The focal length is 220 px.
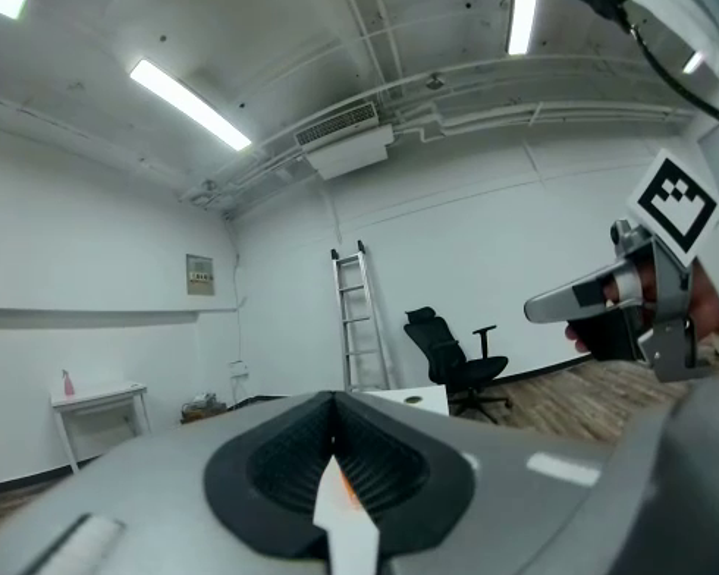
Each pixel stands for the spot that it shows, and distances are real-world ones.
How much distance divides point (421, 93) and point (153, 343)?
3526mm

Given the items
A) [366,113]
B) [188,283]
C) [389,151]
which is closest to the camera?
[366,113]

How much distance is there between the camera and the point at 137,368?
1318 millimetres

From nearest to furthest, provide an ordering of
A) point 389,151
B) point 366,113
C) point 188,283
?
1. point 366,113
2. point 188,283
3. point 389,151

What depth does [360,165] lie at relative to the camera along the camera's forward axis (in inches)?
85.62

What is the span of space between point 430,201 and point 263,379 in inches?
111.28

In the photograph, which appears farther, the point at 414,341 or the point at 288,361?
the point at 288,361

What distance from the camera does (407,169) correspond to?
7.472 ft

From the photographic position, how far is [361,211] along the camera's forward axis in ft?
7.793

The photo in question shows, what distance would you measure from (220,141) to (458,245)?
260.5cm

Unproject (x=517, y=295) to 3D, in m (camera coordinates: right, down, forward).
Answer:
(1.527, 0.077, 1.953)

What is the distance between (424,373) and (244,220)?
2911mm

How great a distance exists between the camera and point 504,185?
2.016m

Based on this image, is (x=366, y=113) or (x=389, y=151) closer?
(x=366, y=113)

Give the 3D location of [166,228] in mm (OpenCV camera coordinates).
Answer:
(-2019, -643, 1787)

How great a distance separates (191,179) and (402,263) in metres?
2.410

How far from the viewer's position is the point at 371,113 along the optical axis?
1614mm

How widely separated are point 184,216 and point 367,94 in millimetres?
2289

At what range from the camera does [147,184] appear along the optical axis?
1.565 metres

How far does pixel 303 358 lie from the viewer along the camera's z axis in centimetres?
238.8

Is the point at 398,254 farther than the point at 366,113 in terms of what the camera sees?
Yes

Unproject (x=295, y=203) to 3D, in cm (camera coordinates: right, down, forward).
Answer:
(-77.4, -105.3, 256.1)

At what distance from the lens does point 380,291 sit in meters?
2.268
